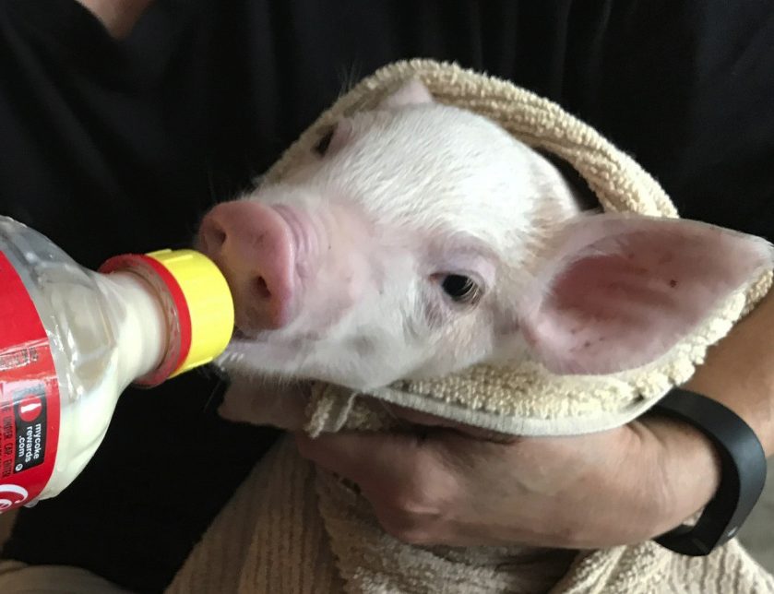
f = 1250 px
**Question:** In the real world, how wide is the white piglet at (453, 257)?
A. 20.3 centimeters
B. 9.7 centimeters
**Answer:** B.

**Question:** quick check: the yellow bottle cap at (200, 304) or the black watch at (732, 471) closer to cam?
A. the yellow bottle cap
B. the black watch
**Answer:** A.

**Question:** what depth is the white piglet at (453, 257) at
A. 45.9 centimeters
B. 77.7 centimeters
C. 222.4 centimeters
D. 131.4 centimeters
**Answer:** A.

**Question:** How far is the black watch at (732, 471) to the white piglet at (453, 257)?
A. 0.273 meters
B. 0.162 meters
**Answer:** B.

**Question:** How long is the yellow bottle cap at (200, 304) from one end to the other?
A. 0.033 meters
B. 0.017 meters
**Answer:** A.

